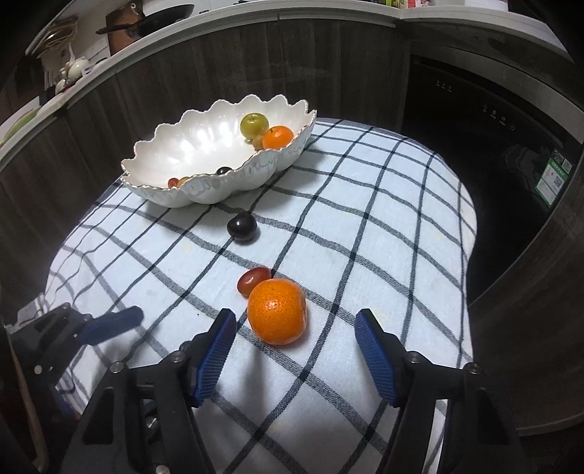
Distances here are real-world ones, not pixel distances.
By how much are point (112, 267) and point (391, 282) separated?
0.301m

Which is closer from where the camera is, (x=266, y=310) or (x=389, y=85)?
(x=266, y=310)

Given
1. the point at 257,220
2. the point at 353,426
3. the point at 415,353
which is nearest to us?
the point at 415,353

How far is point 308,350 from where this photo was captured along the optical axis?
145 millimetres

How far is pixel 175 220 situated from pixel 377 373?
10.32 inches

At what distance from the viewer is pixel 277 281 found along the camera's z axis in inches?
5.59

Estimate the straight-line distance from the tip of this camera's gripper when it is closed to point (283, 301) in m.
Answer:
0.011

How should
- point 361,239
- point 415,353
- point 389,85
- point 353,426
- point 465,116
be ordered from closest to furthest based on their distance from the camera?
point 415,353
point 353,426
point 361,239
point 465,116
point 389,85

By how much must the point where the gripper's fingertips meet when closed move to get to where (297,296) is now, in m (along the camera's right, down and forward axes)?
(0.000, -0.009, 0.004)

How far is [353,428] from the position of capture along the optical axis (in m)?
0.105

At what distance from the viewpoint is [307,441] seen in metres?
0.103

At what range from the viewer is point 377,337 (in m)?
0.089

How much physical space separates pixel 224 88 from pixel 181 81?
15.5 cm

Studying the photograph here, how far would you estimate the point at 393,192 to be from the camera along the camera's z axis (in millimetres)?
242

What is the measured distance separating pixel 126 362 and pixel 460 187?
1.453ft

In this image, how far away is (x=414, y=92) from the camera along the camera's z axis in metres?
0.486

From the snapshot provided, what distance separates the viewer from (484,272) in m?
0.352

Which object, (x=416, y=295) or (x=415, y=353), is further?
(x=416, y=295)

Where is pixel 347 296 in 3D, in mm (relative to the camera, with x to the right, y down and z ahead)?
(40, 34, 168)

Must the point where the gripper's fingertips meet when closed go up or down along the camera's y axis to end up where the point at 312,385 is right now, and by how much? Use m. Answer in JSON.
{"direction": "down", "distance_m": 0.051}

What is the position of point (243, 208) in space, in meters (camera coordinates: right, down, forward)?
(-0.058, -0.049, 0.246)

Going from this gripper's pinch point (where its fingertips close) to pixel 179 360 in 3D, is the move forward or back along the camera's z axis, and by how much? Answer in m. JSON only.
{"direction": "back", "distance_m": 0.058}

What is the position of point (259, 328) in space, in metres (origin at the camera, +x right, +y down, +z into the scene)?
(-0.022, 0.047, 0.130)

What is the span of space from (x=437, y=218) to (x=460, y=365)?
15.5 centimetres

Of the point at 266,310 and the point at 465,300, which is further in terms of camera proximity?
the point at 465,300

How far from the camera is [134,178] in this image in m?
0.234
